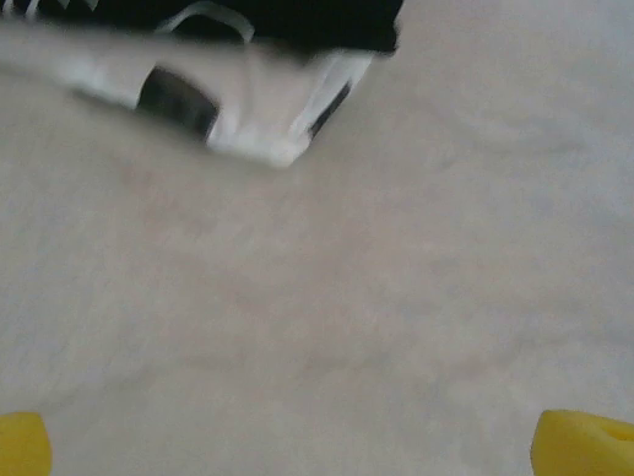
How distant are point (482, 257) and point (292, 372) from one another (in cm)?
10.1

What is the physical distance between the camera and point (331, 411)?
6.64 inches

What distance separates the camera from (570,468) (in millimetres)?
84

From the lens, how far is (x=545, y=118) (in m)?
0.279

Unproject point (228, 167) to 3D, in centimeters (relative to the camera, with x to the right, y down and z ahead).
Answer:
(-4.1, -3.3, 22.3)

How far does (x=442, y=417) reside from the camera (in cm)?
17.4

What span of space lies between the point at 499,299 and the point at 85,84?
0.216 meters

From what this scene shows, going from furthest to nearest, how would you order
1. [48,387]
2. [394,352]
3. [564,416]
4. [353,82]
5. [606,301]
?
[353,82]
[606,301]
[394,352]
[48,387]
[564,416]

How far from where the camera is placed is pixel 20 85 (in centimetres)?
23.2

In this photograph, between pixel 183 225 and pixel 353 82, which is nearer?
pixel 183 225

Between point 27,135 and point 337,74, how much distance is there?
0.144 m

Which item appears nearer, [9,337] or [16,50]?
[9,337]

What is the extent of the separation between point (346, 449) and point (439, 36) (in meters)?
0.255

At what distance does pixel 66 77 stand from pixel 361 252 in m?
0.166

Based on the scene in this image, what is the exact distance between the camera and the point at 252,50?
20.7 cm

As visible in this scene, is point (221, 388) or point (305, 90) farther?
point (305, 90)

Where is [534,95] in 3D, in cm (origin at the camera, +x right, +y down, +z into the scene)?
(12.6, -8.3, 29.0)

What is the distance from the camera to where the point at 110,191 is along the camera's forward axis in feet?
0.674

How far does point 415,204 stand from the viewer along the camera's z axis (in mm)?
229

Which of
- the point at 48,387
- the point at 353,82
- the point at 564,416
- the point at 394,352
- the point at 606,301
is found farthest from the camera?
the point at 353,82

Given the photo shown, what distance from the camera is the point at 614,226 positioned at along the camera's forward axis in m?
0.241

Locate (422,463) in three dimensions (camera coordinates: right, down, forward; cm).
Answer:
(3.6, 7.7, 16.4)

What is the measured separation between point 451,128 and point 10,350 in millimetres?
228
